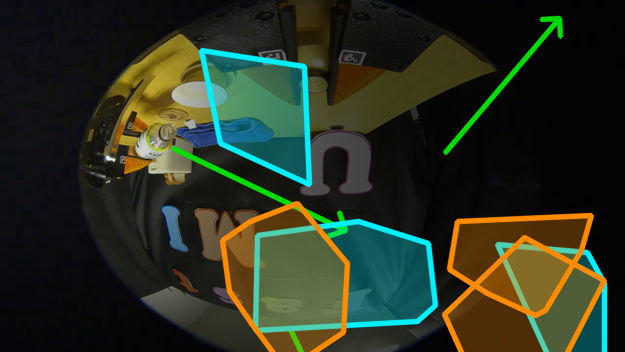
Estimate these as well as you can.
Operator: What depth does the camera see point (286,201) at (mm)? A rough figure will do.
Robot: 603
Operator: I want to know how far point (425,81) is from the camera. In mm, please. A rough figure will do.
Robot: 161
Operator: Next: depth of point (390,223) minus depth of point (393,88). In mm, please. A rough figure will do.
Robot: 368
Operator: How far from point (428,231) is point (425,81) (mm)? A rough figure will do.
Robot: 642
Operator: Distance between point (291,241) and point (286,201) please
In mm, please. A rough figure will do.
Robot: 193
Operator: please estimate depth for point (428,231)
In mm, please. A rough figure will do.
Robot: 493
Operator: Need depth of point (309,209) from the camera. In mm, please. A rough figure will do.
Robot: 611
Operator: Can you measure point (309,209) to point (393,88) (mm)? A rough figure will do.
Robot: 544
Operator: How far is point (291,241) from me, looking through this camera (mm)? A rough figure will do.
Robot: 586
